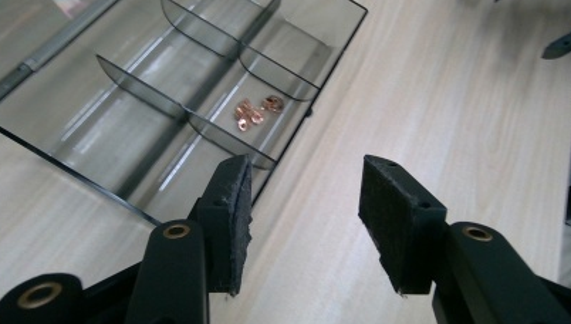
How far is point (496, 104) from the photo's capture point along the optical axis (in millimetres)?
267

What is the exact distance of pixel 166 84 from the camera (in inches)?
7.94

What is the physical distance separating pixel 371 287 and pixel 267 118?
0.126m

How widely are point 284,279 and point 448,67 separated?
22.5 centimetres

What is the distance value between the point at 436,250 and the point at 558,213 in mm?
244

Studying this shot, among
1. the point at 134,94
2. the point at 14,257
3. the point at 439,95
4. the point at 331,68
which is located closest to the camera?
the point at 14,257

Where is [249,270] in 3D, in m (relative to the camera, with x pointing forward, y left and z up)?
(0.176, 0.021, -0.062)

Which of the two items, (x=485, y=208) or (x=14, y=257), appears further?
(x=485, y=208)

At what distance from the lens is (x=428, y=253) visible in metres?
0.076

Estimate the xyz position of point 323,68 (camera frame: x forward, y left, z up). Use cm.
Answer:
(23.5, -2.9, 7.1)

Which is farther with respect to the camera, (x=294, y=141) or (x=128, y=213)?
(x=294, y=141)

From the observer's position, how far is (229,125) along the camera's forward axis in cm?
20.2

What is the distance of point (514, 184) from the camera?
0.243 m

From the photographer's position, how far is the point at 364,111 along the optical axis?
23.3 centimetres

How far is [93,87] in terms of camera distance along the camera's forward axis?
0.622ft

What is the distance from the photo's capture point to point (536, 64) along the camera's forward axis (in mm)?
298

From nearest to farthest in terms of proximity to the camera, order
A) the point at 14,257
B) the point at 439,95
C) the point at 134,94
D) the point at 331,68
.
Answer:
the point at 14,257 → the point at 134,94 → the point at 331,68 → the point at 439,95

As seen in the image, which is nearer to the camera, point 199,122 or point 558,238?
point 199,122

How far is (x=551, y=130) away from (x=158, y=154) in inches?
12.73

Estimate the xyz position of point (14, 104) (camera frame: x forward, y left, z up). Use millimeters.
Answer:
(175, 158, 34)

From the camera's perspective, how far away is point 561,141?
27.1 cm

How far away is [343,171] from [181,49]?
0.461ft

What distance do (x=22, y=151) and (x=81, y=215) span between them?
5.1 centimetres
